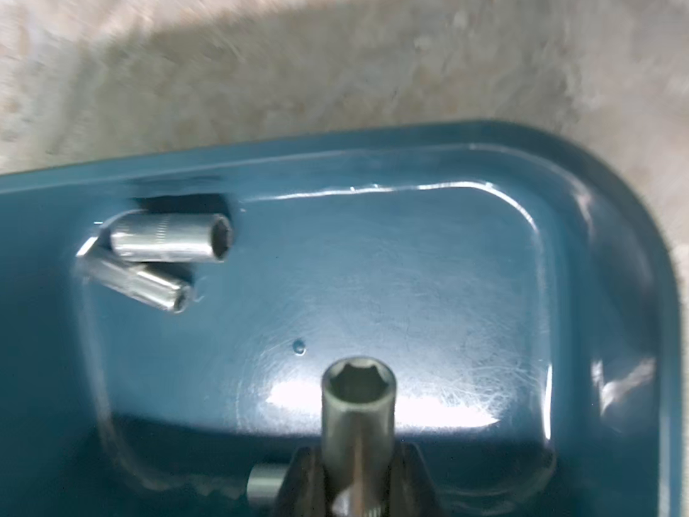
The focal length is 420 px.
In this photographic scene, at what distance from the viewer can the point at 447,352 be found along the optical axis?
0.588ft

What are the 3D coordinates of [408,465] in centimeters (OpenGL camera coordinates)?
(1.3, -3.8, -8.8)

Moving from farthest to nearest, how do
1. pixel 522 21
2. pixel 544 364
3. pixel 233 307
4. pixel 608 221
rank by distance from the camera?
pixel 233 307
pixel 544 364
pixel 522 21
pixel 608 221

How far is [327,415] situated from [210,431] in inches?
5.84

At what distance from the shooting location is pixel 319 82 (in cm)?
16.7

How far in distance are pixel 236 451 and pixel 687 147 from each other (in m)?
0.221

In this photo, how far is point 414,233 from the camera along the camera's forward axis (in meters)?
0.170

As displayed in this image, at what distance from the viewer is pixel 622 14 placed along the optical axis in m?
0.144

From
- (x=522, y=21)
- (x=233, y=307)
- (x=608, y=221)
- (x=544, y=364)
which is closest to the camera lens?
(x=608, y=221)

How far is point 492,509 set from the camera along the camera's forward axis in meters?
0.185

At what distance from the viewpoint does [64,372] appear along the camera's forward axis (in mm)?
204

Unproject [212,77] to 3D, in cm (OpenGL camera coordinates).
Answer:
(-5.5, 7.1, -17.3)

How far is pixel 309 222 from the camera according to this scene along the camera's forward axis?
6.98 inches

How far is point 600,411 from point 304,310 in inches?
4.50

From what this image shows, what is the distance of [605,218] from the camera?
111 millimetres

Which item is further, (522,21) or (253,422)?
(253,422)

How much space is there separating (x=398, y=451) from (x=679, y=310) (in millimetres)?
78

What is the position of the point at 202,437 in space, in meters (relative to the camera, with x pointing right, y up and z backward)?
(-0.068, -0.079, -0.211)

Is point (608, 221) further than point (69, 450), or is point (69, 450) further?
point (69, 450)

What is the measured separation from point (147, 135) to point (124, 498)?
16.3 centimetres

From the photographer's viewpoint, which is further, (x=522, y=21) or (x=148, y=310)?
(x=148, y=310)

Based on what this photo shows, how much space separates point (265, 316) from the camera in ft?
0.626

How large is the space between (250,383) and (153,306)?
56 millimetres
